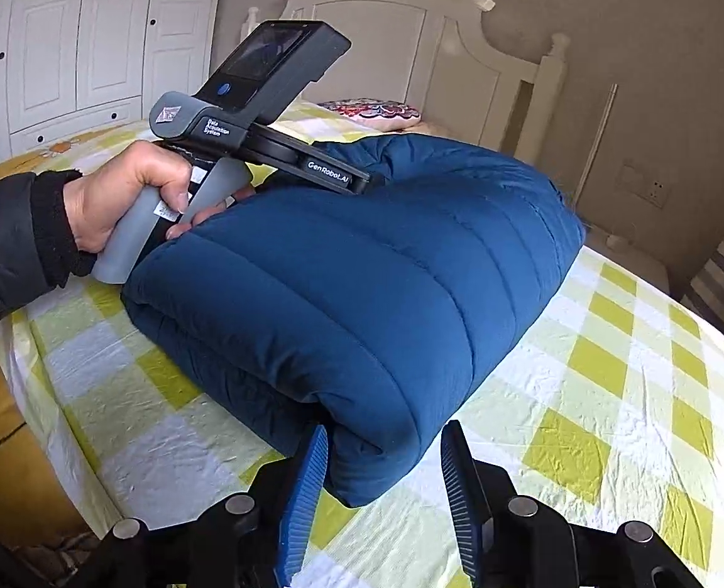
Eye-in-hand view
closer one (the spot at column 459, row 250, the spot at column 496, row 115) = spot at column 459, row 250
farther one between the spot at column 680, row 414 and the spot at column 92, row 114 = spot at column 92, row 114
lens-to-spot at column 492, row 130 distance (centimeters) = 115.2
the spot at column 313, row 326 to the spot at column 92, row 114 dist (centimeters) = 225.9
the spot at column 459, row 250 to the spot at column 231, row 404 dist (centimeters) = 13.9
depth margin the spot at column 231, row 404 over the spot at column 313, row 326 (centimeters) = 3.6
